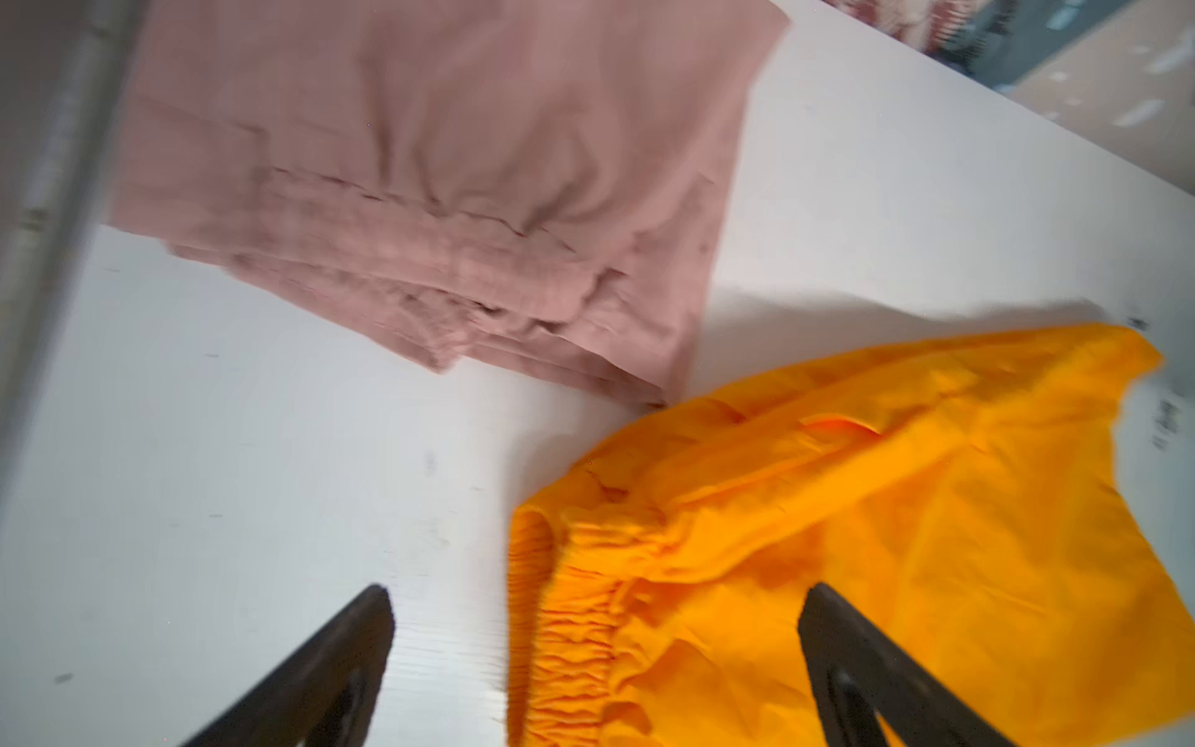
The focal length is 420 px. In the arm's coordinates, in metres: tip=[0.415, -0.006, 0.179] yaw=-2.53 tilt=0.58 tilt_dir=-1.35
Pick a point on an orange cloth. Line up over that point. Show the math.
Orange cloth: pixel (902, 473)
Spot straight below the gripper: (523, 471)
Gap right in the image ≈ 0.209 m
Gap up in the image ≈ 0.001 m
Image right, in the arm's axes = (cos(yaw), sin(yaw)) = (cos(-2.53), sin(-2.53)) = (-0.819, -0.574)
Image up, in the arm's axes = (-sin(yaw), cos(yaw)) = (0.574, -0.819)
Move = gap right * image right + gap up * image up = 0.209 * (-0.819, -0.574) + 0.001 * (0.574, -0.819) = (-0.171, -0.121) m
Goal = tip + move = (0.415, -0.006) + (-0.171, -0.121) = (0.244, -0.127) m
Distance to move = sqrt((-0.171)^2 + (-0.121)^2) = 0.209 m
Already lined up (within 0.02 m)? 0.209 >= 0.02, so no
